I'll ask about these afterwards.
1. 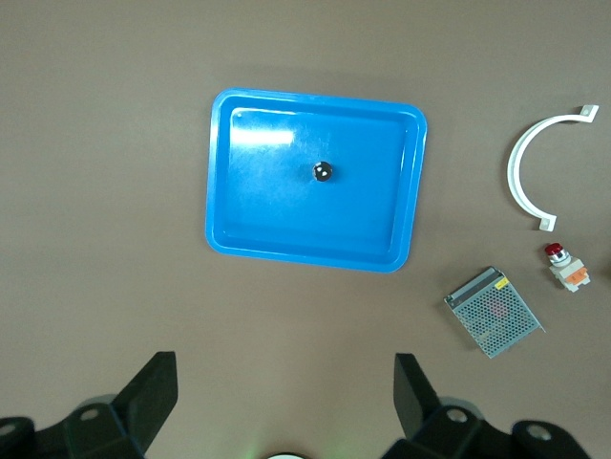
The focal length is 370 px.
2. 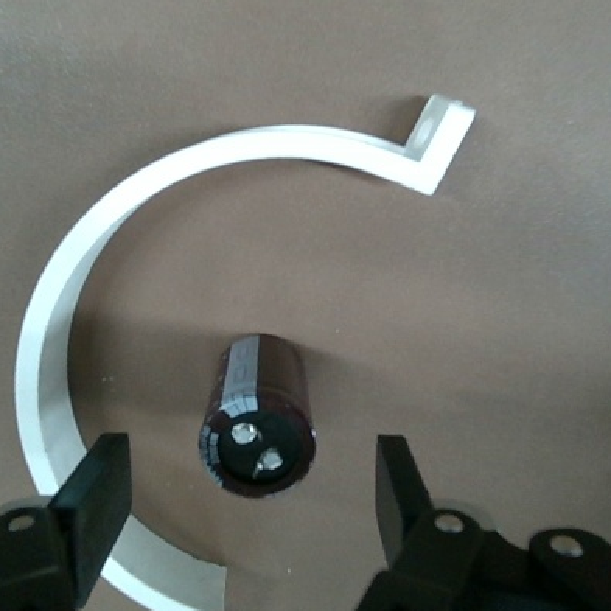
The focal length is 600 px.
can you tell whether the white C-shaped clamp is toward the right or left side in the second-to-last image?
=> Right
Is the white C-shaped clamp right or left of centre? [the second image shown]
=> Left
